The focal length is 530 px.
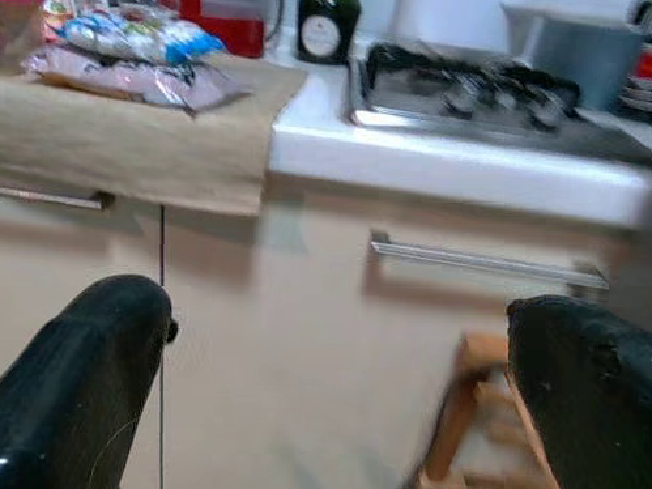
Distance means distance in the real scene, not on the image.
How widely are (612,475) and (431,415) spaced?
0.490 metres

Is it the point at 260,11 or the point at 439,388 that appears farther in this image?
the point at 260,11

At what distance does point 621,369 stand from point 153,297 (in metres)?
0.074

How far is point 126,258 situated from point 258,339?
5.82 inches

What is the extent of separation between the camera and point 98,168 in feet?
1.366

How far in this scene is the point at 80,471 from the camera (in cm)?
6.3

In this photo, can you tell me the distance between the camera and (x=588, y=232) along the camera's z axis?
1.457 feet

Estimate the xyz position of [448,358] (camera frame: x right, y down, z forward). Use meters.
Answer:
(0.116, 0.109, 0.507)

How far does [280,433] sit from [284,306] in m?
0.161

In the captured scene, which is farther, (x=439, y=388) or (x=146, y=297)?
(x=439, y=388)

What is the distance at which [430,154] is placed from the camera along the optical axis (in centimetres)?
41.8

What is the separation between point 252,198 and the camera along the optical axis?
0.415 m

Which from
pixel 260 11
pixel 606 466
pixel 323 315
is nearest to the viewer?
pixel 606 466

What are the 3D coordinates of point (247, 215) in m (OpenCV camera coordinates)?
(-0.063, -0.023, 0.418)

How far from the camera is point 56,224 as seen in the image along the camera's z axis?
473mm

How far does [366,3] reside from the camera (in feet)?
2.821

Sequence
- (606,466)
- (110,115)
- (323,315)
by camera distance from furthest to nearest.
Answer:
1. (323,315)
2. (110,115)
3. (606,466)

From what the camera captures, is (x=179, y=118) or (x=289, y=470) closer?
(x=179, y=118)

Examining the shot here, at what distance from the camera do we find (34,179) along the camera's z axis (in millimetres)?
436

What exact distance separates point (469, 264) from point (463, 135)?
110 mm

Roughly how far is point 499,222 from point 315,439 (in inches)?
11.81

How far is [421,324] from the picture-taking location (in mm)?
493

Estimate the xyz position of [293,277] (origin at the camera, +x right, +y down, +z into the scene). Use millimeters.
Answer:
(-31, 31, 482)
